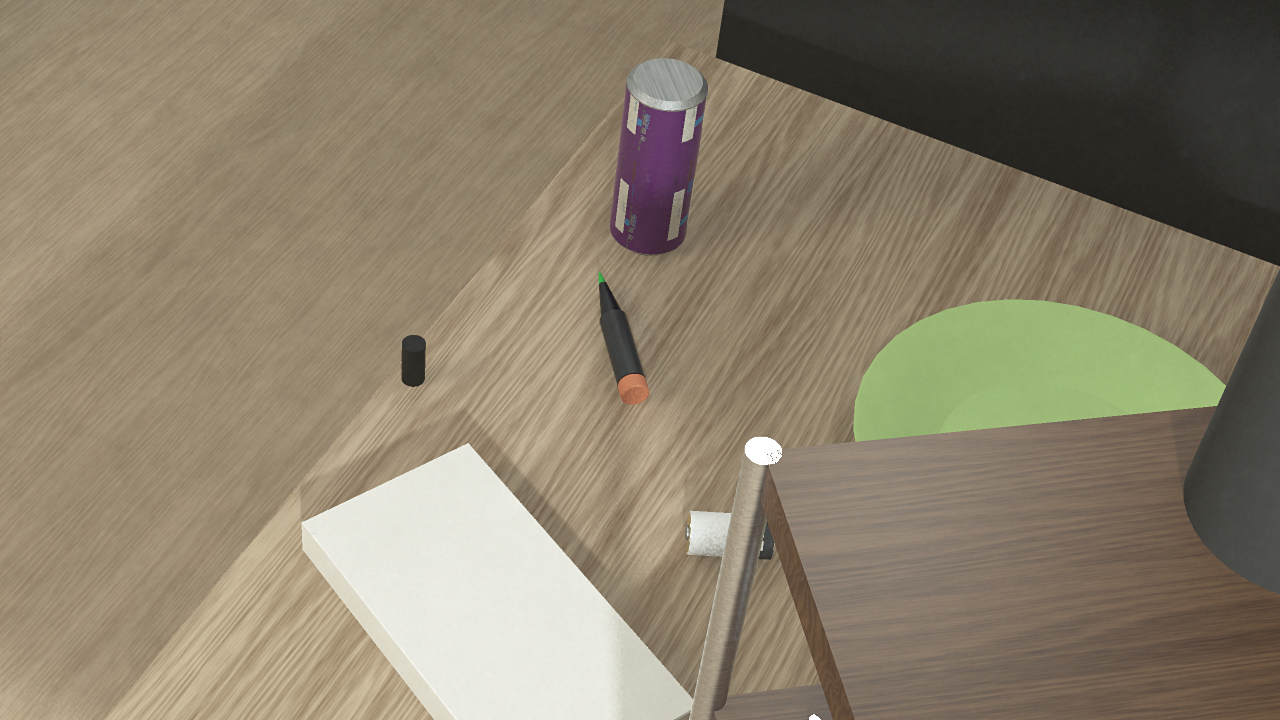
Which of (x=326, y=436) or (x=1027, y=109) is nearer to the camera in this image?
(x=1027, y=109)

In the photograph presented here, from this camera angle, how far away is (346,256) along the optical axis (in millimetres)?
2200

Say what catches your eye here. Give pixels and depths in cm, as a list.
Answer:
- marker [621, 348]: 124.6 cm
- can [657, 155]: 126.7 cm

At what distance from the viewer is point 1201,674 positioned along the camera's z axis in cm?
58.4

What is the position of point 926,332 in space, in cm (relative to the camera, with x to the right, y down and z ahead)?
(18.8, -1.8, 127.8)

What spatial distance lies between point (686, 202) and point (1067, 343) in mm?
270

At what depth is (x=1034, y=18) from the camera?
153.0 cm

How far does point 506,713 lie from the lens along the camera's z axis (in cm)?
103.6

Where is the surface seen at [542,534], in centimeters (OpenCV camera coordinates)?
(-5.6, 10.0, 112.3)

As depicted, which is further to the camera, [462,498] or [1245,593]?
[462,498]

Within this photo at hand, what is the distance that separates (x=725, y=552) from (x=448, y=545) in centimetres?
46.9

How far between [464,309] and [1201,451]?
726mm

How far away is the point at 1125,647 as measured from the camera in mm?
588

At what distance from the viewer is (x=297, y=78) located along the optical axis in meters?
2.414

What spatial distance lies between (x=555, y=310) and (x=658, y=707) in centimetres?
33.3

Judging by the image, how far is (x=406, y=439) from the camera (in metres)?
1.198

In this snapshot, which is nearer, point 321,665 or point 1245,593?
point 1245,593

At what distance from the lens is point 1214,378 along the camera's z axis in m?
1.270
